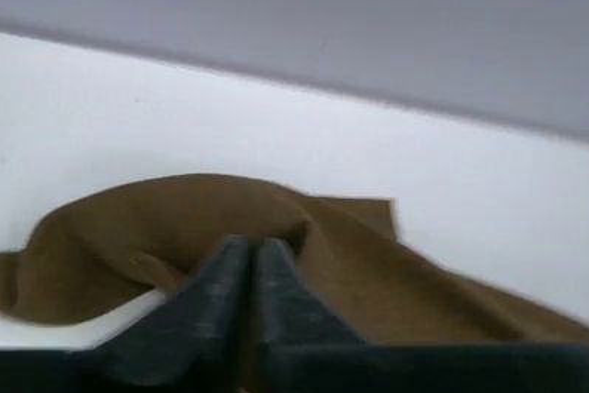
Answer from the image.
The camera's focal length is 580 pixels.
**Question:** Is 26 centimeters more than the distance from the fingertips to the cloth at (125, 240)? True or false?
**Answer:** false

